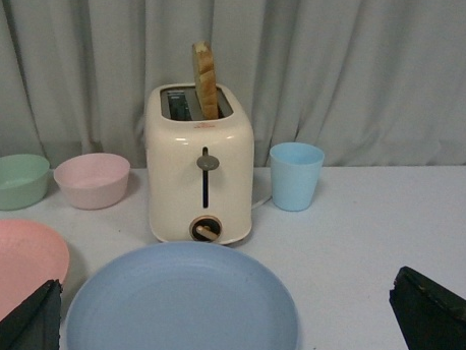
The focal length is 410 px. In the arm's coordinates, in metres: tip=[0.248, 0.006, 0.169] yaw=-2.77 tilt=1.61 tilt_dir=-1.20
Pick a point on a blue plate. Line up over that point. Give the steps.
Blue plate: pixel (182, 331)
Where the gripper would land: below the picture
Error right in the picture ~ -0.011 m
Error up in the picture ~ 0.217 m
Picture right, in the arm's axes = (cos(yaw), sin(yaw)) = (cos(-2.77), sin(-2.77)) = (-0.932, -0.363)
Picture up, in the arm's axes = (-sin(yaw), cos(yaw)) = (0.363, -0.932)
Move = error right * picture right + error up * picture up = -0.011 * (-0.932, -0.363) + 0.217 * (0.363, -0.932) = (0.089, -0.198) m
Goal = tip + move = (0.248, 0.006) + (0.089, -0.198) = (0.337, -0.192) m
Length of the move = sqrt(0.089**2 + (-0.198)**2) = 0.217 m
Lined up before the move (within 0.02 m)? 0.217 >= 0.02, so no
